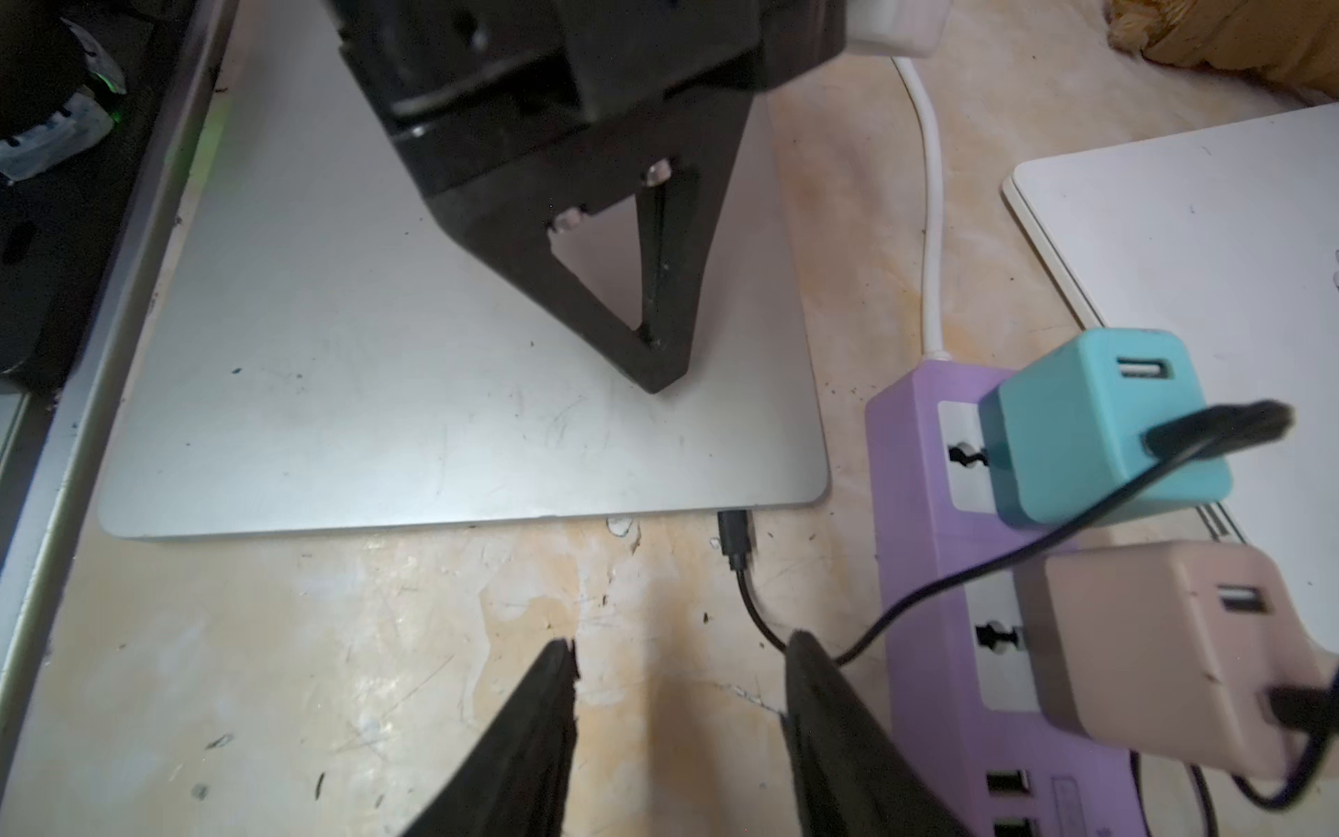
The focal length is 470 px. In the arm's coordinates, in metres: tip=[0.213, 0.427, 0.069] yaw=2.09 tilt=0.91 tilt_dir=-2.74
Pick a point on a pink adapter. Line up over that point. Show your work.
Pink adapter: pixel (1158, 653)
Where the gripper would land: (646, 668)
Offset right in the picture ≈ 0.108 m
Offset up in the picture ≈ 0.006 m
Picture right, in the arm's axes = (cos(yaw), sin(yaw)) = (cos(2.09), sin(2.09)) = (-0.496, 0.868)
Picture up, in the arm's axes = (-sin(yaw), cos(yaw)) = (-0.868, -0.496)
Move = offset right × picture right + offset up × picture up = 0.108 × (-0.496, 0.868) + 0.006 × (-0.868, -0.496) = (-0.059, 0.091) m
Target = tip + move = (0.213, 0.427) + (-0.059, 0.091) = (0.154, 0.518) m
Distance to move = √((-0.059)² + 0.091²) = 0.108 m
Lined up before moving (within 0.02 m)? 0.108 ≥ 0.02, so no
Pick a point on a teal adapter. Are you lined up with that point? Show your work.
Teal adapter: pixel (1086, 428)
Where the gripper would land: (646, 668)
Offset right in the picture ≈ 0.101 m
Offset up in the picture ≈ 0.053 m
Picture right, in the arm's axes = (cos(yaw), sin(yaw)) = (cos(2.09), sin(2.09)) = (-0.496, 0.868)
Picture up, in the arm's axes = (-sin(yaw), cos(yaw)) = (-0.868, -0.496)
Move = offset right × picture right + offset up × picture up = 0.101 × (-0.496, 0.868) + 0.053 × (-0.868, -0.496) = (-0.096, 0.061) m
Target = tip + move = (0.213, 0.427) + (-0.096, 0.061) = (0.117, 0.488) m
Distance to move = √((-0.096)² + 0.061²) = 0.114 m
Lined up (within 0.02 m)? 0.114 ≥ 0.02, so no
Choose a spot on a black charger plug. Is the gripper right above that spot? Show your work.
Black charger plug: pixel (735, 536)
Where the gripper would land: (646, 668)
Offset right in the picture ≈ 0.027 m
Offset up in the picture ≈ 0.037 m
Picture right, in the arm's axes = (cos(yaw), sin(yaw)) = (cos(2.09), sin(2.09)) = (-0.496, 0.868)
Picture up, in the arm's axes = (-sin(yaw), cos(yaw)) = (-0.868, -0.496)
Move = offset right × picture right + offset up × picture up = 0.027 × (-0.496, 0.868) + 0.037 × (-0.868, -0.496) = (-0.046, 0.005) m
Target = tip + move = (0.213, 0.427) + (-0.046, 0.005) = (0.167, 0.432) m
Distance to move = √((-0.046)² + 0.005²) = 0.046 m
Lined up (within 0.02 m)? 0.046 ≥ 0.02, so no
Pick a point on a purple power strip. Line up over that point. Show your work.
Purple power strip: pixel (934, 566)
Where the gripper would land: (646, 668)
Offset right in the picture ≈ 0.083 m
Offset up in the picture ≈ 0.027 m
Picture right, in the arm's axes = (cos(yaw), sin(yaw)) = (cos(2.09), sin(2.09)) = (-0.496, 0.868)
Picture up, in the arm's axes = (-sin(yaw), cos(yaw)) = (-0.868, -0.496)
Move = offset right × picture right + offset up × picture up = 0.083 × (-0.496, 0.868) + 0.027 × (-0.868, -0.496) = (-0.065, 0.059) m
Target = tip + move = (0.213, 0.427) + (-0.065, 0.059) = (0.148, 0.486) m
Distance to move = √((-0.065)² + 0.059²) = 0.088 m
Lined up before moving (within 0.02 m)? 0.088 ≥ 0.02, so no
